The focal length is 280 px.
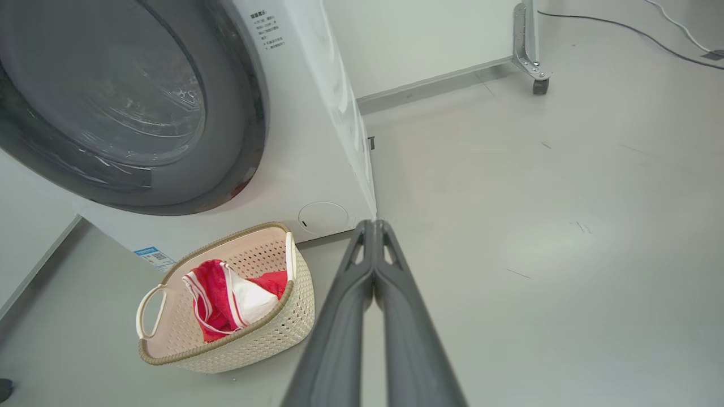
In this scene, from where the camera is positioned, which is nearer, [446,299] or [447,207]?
[446,299]

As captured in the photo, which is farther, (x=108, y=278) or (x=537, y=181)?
(x=108, y=278)

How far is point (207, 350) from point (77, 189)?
1.196 feet

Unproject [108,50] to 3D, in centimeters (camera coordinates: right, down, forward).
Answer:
(-35.8, -21.5, 38.2)

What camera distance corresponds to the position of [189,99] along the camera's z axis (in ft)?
1.412

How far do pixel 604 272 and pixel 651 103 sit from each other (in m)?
0.551

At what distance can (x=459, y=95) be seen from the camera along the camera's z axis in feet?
3.196

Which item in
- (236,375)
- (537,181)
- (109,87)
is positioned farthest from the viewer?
(537,181)

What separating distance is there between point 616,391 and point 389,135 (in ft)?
2.549

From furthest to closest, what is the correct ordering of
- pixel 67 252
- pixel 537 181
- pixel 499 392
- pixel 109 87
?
pixel 67 252 > pixel 537 181 > pixel 109 87 > pixel 499 392

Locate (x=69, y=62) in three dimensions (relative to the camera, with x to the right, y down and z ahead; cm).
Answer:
(-43.1, -20.6, 39.1)

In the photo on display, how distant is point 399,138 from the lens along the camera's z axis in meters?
0.889

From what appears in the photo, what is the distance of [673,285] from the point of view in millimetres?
393

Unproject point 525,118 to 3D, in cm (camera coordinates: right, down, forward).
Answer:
(46.4, -23.5, 78.2)

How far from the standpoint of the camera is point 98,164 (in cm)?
46.1

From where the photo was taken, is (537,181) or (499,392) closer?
(499,392)

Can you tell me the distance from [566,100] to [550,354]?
0.718 m

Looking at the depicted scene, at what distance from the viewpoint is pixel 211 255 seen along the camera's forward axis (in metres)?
0.563

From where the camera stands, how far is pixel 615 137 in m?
0.632

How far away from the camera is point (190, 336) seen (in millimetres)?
517

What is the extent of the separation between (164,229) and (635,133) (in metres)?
1.075

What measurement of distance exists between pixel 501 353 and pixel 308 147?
43.3cm

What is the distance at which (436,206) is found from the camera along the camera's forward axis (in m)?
0.644
